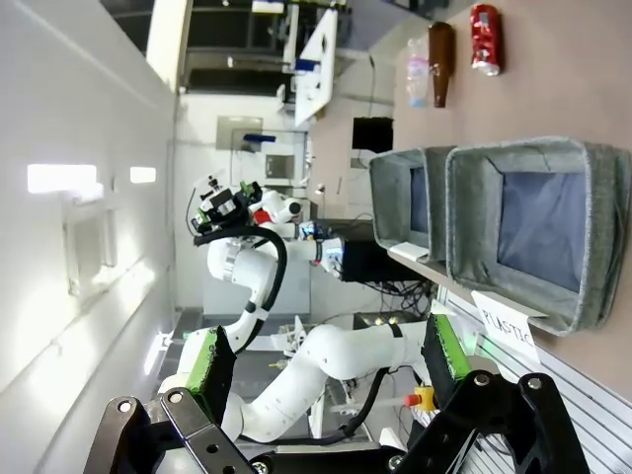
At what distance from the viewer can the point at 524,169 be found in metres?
0.47

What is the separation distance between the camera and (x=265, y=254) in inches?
33.69

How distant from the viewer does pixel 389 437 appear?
3.475 ft

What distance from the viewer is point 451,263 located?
573mm

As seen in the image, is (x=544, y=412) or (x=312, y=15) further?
(x=312, y=15)

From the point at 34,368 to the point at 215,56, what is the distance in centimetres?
500.1

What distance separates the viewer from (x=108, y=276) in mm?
2930

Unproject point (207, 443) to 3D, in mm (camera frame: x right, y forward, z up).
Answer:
(-28, 76, -49)

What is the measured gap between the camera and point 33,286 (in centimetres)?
173.3

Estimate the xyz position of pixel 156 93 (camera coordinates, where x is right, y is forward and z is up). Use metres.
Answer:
(-2.141, 4.070, 1.961)

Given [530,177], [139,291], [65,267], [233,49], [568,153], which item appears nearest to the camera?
[568,153]

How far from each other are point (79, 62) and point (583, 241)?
3105 mm

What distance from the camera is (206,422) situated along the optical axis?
0.276 feet

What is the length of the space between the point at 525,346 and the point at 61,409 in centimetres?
272.7

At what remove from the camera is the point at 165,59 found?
176.56 inches

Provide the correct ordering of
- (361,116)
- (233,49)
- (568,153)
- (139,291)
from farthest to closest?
(233,49) > (139,291) > (361,116) > (568,153)

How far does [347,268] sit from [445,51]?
1.35m

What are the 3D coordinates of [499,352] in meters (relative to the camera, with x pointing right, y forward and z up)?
(0.407, 0.723, -0.247)

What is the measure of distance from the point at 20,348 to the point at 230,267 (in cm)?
178.1

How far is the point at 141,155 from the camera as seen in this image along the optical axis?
12.363ft

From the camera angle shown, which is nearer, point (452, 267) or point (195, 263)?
point (452, 267)

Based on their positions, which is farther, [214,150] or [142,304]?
[214,150]

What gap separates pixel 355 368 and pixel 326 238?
1.31m
